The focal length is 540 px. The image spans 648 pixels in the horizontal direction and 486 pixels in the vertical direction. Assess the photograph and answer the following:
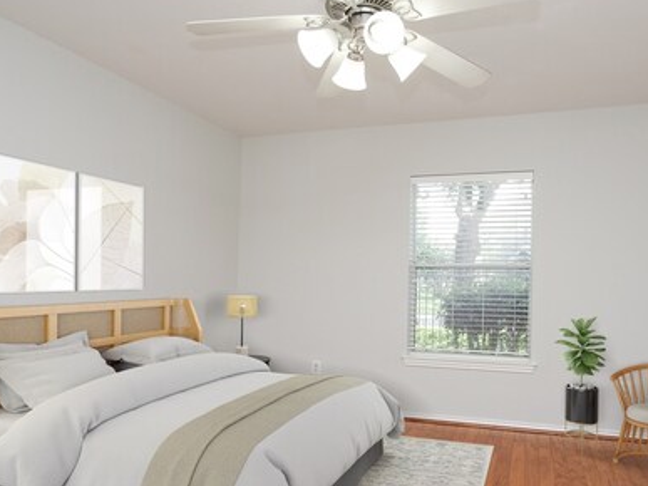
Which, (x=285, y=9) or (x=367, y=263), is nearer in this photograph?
(x=285, y=9)

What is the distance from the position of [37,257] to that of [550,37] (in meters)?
3.50

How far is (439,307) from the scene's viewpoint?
5055mm

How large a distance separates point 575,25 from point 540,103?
139 centimetres

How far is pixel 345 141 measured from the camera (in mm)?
5457

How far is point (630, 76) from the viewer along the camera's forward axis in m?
3.79

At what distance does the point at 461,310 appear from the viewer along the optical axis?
498cm

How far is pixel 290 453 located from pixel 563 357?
2.99 meters

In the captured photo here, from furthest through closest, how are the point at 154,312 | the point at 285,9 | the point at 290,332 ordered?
the point at 290,332 → the point at 154,312 → the point at 285,9

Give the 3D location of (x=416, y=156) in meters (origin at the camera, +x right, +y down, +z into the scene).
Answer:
(0.89, -0.82, 5.16)

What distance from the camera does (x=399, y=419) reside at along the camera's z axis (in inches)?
152

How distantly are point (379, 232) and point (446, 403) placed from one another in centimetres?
175

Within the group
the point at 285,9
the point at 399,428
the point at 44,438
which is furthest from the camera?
the point at 399,428

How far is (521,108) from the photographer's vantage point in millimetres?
4578

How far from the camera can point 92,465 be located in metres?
2.47

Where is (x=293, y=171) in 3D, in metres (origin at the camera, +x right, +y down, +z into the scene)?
(-0.29, -0.73, 5.68)

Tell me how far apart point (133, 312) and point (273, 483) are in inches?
98.4

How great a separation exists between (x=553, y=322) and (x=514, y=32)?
2.52 m

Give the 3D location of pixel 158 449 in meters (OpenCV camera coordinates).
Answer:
(-0.73, 0.92, 2.42)

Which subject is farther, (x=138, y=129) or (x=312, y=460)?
(x=138, y=129)

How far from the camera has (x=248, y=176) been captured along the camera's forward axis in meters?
5.90

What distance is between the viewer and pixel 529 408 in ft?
15.0

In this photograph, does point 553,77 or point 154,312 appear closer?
point 553,77
